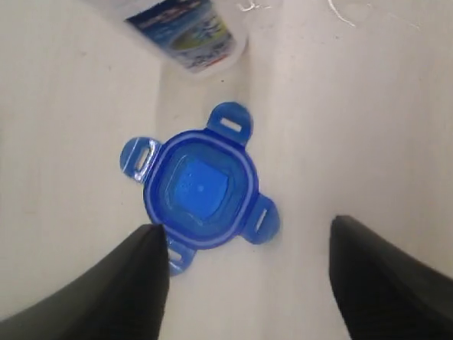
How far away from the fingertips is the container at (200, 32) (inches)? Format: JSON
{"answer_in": 5.7}
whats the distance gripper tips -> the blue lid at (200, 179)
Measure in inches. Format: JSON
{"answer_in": 6.5}
